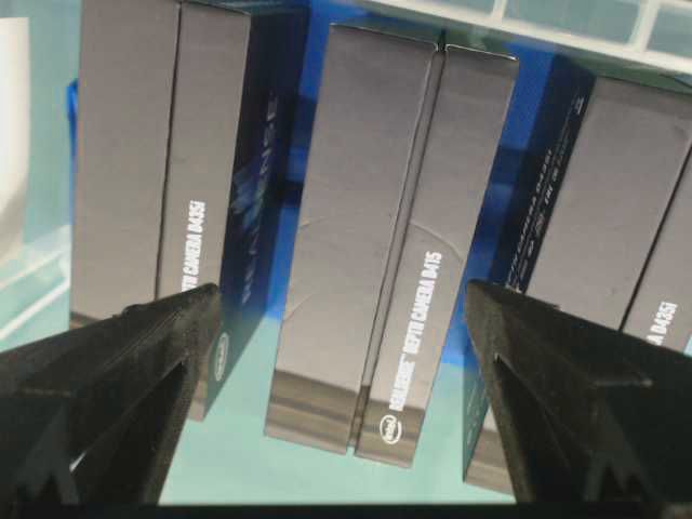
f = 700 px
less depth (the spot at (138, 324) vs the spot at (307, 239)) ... The spot at (138, 324).
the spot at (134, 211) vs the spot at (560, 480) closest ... The spot at (560, 480).
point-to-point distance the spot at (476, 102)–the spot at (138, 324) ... 11 cm.
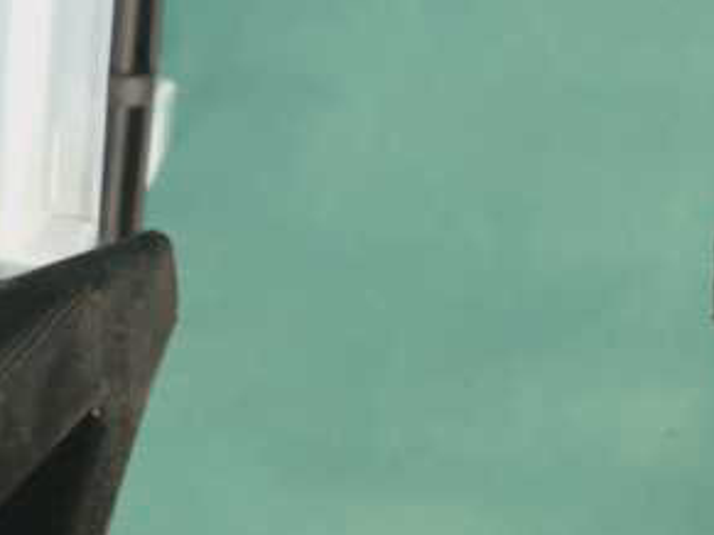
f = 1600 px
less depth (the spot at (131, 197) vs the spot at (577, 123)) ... The spot at (131, 197).
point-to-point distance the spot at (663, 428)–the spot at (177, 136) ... 14 cm.
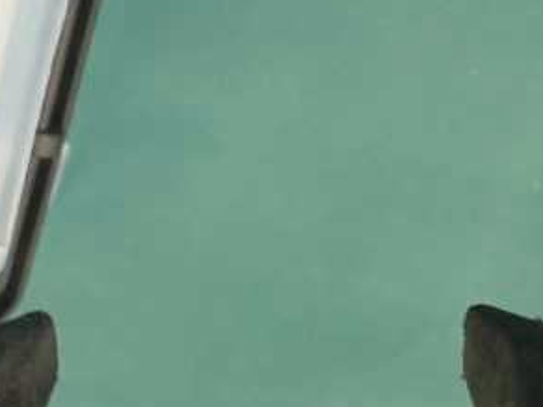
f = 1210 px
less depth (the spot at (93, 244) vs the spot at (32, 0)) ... The spot at (32, 0).
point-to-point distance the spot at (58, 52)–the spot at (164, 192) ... 12 cm.
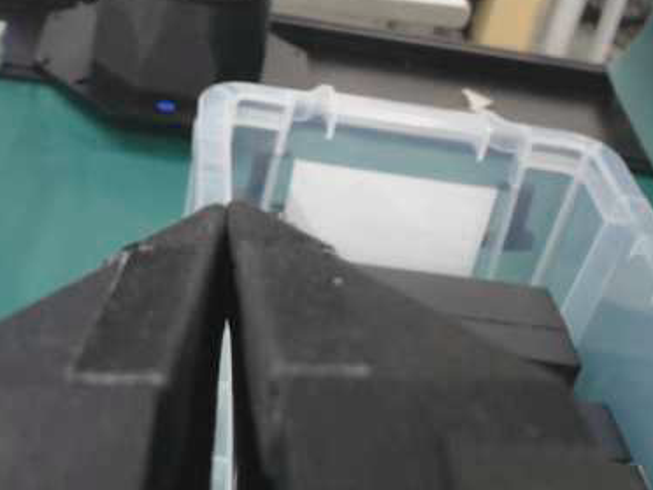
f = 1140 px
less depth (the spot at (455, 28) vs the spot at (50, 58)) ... The spot at (50, 58).
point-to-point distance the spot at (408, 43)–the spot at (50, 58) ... 31 cm.
